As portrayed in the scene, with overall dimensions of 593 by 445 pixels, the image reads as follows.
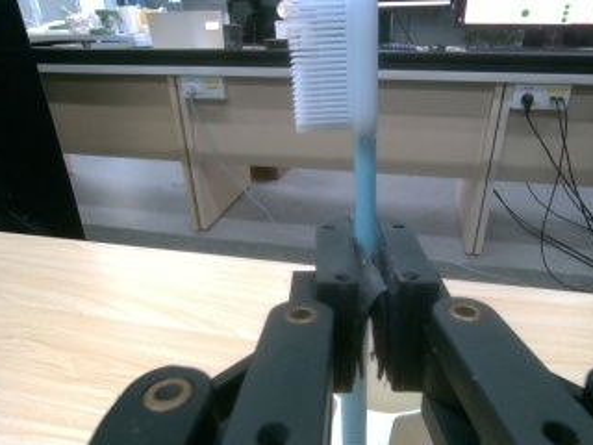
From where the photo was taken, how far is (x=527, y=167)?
1.360 meters

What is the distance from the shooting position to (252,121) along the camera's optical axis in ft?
5.117

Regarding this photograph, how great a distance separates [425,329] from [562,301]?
0.362 meters

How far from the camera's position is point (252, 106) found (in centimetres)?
152.9

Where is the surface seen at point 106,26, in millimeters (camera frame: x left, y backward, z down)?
(790, -1731, -818)

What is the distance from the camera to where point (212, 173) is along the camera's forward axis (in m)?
1.817

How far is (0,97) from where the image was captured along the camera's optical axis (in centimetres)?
119.7

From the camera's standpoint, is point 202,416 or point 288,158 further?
point 288,158

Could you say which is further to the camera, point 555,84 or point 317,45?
point 555,84

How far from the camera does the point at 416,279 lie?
74 mm

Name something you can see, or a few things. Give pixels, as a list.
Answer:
- toothbrush [362, 186]

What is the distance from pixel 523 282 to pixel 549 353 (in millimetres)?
1295

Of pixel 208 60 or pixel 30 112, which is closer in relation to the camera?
pixel 208 60

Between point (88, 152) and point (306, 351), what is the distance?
6.468 feet

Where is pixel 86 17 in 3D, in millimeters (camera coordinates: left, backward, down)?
(874, -1735, -856)

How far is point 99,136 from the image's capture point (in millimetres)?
1733

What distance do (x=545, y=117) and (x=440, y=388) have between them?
4.842ft

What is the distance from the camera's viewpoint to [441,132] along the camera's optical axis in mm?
1391
